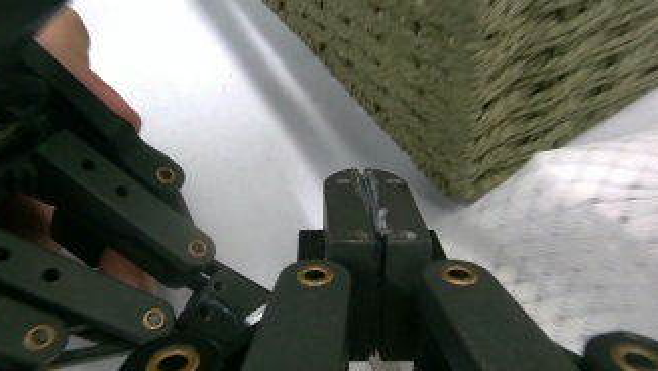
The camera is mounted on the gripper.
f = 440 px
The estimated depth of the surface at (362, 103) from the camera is 192 mm.
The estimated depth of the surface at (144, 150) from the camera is 101 mm.
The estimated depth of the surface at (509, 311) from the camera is 72 mm.
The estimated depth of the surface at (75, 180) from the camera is 89 mm.
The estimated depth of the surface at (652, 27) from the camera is 137 mm.
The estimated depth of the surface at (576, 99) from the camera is 145 mm.
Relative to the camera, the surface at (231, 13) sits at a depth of 261 mm.
